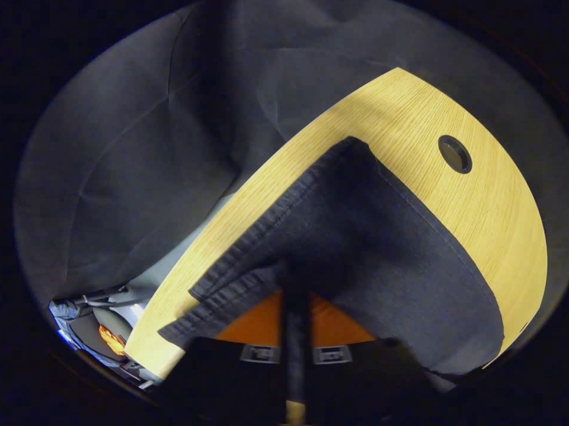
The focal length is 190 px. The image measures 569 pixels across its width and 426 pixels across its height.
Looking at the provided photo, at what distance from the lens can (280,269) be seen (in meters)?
0.147

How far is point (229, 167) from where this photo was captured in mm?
685

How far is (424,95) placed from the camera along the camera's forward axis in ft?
0.538

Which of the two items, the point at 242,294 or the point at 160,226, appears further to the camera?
the point at 160,226

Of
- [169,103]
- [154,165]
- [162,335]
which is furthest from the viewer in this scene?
[154,165]

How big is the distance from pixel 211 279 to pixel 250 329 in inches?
3.12

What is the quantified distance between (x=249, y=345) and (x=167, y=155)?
0.521 metres

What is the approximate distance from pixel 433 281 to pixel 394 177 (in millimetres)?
125

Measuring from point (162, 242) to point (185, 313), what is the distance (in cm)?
85.2

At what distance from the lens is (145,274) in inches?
41.11

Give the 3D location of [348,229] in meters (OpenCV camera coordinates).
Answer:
(0.053, 0.015, 0.149)

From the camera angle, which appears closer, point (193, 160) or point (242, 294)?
point (242, 294)

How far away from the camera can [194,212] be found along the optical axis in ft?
2.534

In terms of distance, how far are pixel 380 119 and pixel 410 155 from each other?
0.178ft

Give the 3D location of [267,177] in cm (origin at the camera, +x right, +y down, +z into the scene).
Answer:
(-1.5, -3.5, 16.2)

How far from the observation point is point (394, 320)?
13.2cm

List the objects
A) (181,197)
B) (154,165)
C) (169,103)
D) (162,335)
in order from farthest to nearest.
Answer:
(181,197) → (154,165) → (169,103) → (162,335)

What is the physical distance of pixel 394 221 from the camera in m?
0.146

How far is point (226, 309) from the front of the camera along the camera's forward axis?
144 mm

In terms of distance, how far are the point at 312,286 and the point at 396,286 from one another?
0.078 metres

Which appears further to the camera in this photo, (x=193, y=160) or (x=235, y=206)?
(x=193, y=160)

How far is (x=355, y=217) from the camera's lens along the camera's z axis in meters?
0.150

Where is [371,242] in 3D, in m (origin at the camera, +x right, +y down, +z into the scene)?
(0.073, 0.028, 0.145)
